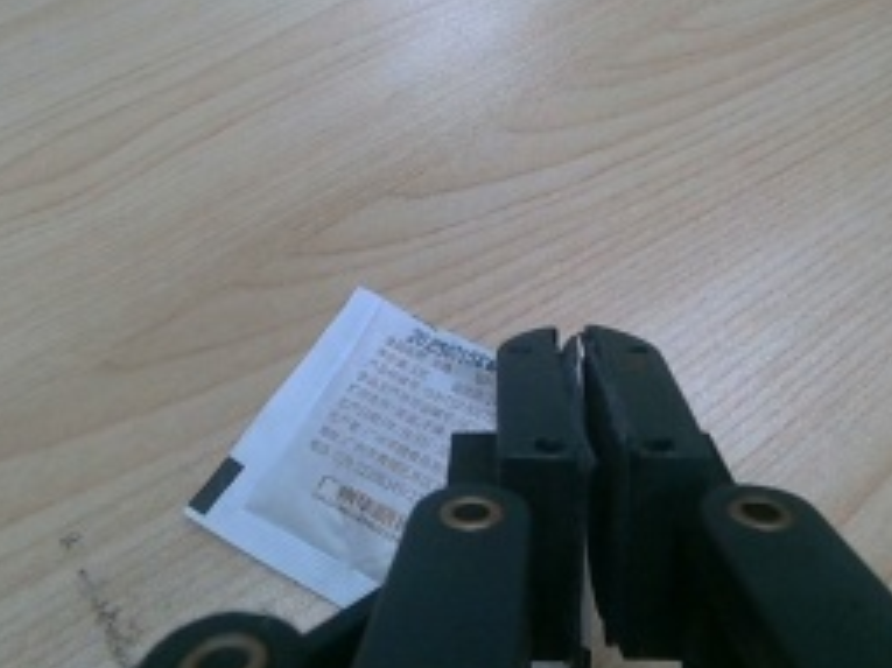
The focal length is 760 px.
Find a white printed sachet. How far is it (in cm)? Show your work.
Location: (348, 438)
Edge pixels: (268, 565), (439, 330)
Size in pixels = sqrt((439 - 268)^2 + (565 - 330)^2) = 291 px
Physical size: about 4.8 cm
Distance from the camera = focal length * physical size / size in pixels = 760 * 4.8 / 291 = 12.5 cm
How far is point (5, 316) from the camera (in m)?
0.14
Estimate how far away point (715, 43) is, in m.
0.18
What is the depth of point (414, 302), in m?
0.14
